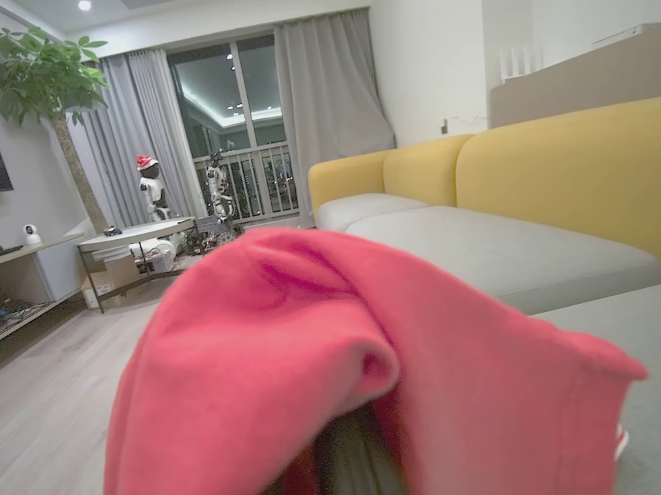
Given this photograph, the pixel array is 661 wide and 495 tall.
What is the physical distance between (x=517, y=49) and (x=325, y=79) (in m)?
2.028

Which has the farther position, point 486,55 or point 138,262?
point 138,262

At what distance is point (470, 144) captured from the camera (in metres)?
1.676

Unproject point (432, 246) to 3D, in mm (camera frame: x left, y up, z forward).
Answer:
(-300, 1, 1054)

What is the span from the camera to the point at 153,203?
3187 mm

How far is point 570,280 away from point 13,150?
3.104m

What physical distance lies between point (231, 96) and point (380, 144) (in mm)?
1738

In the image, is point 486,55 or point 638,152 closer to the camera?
point 638,152

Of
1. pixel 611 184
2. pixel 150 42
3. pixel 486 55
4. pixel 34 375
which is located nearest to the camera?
pixel 611 184

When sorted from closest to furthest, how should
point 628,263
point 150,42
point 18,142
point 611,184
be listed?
point 628,263
point 611,184
point 18,142
point 150,42

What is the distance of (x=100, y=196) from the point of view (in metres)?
2.981

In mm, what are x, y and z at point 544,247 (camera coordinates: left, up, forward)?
(-524, 0, 892)

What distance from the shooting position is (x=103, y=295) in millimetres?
2073

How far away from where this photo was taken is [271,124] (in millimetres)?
3836

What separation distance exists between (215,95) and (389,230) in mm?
3223

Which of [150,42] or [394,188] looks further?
[150,42]

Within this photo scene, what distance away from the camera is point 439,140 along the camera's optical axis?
199.8 cm

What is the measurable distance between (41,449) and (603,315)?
56.78 inches

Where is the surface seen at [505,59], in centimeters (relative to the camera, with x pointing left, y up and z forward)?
(-93.2, 100.5, 190.9)

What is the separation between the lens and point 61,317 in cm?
212.6

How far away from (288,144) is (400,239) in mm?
2934

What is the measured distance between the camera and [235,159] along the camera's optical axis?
3.819 metres

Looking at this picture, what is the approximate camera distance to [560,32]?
172.7cm
